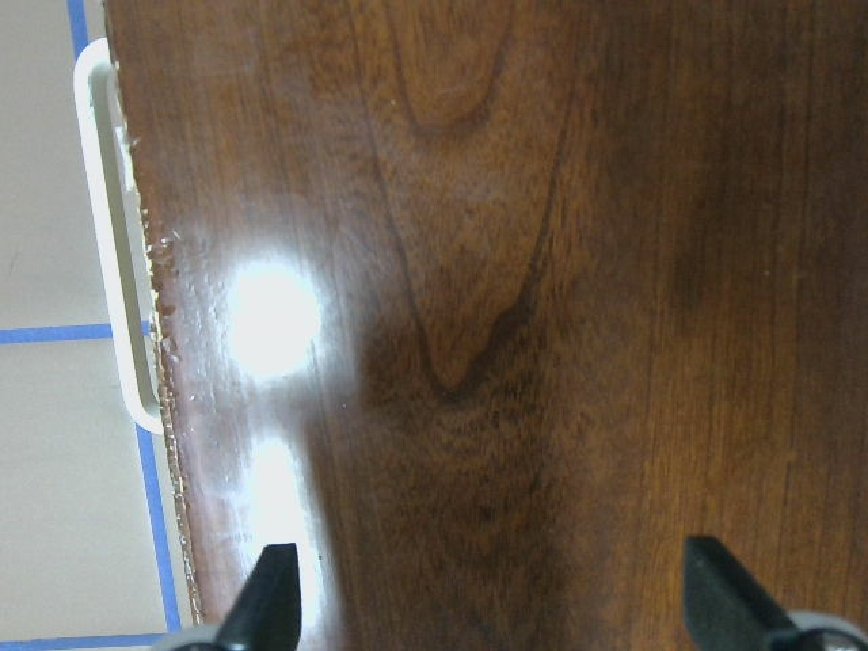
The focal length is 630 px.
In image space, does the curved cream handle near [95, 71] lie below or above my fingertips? Above
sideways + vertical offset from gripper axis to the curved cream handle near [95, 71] 15.1 centimeters to the left, 15.0 centimeters up
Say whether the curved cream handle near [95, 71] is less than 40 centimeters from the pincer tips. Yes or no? Yes
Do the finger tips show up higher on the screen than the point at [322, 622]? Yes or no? Yes
